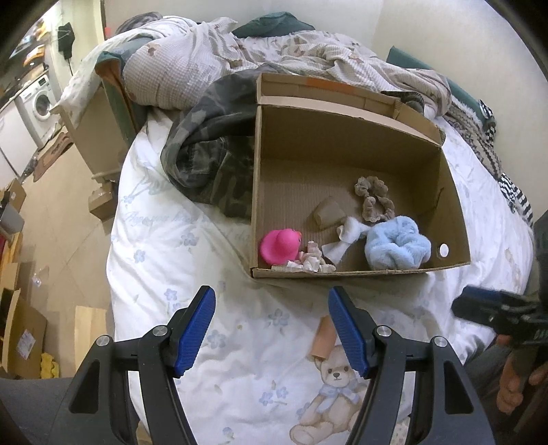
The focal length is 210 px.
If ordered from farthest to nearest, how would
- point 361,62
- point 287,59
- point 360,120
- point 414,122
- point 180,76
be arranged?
point 287,59
point 361,62
point 180,76
point 414,122
point 360,120

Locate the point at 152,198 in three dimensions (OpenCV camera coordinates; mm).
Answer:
(-184, -54, 285)

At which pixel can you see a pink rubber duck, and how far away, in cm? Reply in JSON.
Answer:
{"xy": [279, 246], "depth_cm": 23.2}

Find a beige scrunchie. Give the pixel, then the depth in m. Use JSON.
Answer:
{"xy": [375, 199], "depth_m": 0.298}

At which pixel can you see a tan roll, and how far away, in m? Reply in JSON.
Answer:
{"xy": [329, 212], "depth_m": 0.270}

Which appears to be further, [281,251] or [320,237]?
[320,237]

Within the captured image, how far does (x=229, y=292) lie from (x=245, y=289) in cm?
1.9

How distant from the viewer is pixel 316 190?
0.295m

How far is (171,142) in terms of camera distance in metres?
0.257

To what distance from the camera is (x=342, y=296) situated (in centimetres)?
10.1

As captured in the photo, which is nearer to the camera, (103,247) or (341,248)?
(341,248)

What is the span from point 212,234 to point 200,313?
0.179 meters

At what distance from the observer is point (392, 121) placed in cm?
29.7

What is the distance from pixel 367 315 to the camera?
0.085m

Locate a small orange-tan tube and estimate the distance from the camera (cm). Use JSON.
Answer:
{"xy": [324, 337], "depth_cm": 21.0}

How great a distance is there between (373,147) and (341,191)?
84mm

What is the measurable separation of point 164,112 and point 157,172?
0.732 ft

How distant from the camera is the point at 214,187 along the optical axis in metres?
0.275

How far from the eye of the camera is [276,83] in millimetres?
322

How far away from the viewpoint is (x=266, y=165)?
0.982ft

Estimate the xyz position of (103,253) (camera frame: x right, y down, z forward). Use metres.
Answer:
(-0.725, 0.090, 0.696)

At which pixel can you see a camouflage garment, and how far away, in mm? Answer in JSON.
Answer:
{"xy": [212, 151], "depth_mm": 271}

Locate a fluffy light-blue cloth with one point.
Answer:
(397, 246)
